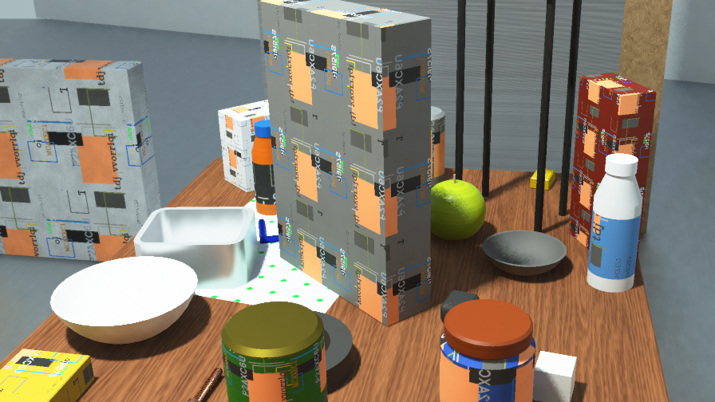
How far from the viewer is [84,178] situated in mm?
2235

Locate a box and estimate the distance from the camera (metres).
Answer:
[605,132], 0.868 metres

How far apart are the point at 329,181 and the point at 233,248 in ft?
0.43

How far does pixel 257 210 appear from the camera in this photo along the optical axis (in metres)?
1.06

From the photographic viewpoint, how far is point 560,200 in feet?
3.34

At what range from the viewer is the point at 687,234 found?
237.5cm

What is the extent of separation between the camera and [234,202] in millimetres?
1097

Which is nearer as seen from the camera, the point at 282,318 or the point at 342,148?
the point at 282,318

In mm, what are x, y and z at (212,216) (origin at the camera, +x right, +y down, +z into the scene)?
(-166, 18, 949)

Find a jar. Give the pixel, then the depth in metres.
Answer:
(487, 353), 0.596 metres

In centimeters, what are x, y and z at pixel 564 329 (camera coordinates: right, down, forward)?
(19.6, 12.1, 78.5)

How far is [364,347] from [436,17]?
769 millimetres

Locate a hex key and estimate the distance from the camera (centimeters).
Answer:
[263, 234], 98.4 centimeters

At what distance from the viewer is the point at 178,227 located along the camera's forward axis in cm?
95.6

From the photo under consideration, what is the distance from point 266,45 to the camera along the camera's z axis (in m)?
0.84

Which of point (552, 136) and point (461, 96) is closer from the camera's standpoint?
point (461, 96)

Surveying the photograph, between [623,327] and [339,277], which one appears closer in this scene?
[623,327]

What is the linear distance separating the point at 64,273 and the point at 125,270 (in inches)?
60.27

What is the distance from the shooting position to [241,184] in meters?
1.13

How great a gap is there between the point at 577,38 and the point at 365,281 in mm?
378

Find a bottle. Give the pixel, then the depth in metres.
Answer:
[615, 226], 0.818 metres
